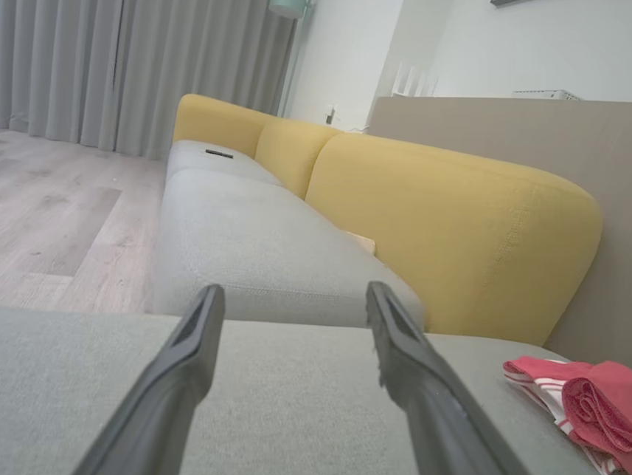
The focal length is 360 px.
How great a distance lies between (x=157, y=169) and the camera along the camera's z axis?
302.4 cm

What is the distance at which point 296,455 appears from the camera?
26.5cm

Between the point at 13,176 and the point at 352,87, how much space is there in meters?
1.969

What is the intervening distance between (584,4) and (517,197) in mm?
1012

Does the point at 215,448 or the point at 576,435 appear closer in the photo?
the point at 215,448

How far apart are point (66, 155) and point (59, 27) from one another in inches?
45.31

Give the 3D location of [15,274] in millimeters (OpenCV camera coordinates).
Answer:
(-913, 109, 1012)

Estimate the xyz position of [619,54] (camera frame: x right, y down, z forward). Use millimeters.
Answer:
(927, -560, 1153)

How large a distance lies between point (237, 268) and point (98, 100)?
3287mm

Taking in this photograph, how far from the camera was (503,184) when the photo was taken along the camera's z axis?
2.649 feet

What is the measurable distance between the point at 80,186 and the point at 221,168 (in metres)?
1.013

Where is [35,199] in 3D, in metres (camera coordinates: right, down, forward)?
(-1.330, -0.183, 1.619)

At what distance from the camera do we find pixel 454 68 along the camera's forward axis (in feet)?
6.030

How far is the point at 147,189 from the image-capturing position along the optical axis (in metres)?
2.341

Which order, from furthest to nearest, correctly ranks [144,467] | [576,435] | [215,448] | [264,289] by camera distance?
[264,289] > [576,435] > [215,448] > [144,467]

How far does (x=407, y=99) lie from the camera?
1.709 metres

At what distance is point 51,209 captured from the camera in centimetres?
157.3

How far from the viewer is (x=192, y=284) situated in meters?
0.624

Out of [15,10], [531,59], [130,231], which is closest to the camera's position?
[531,59]

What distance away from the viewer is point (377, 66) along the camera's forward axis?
197.6cm

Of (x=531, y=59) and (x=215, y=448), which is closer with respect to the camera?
(x=215, y=448)

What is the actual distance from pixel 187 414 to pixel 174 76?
12.404ft

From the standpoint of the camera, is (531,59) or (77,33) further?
(77,33)
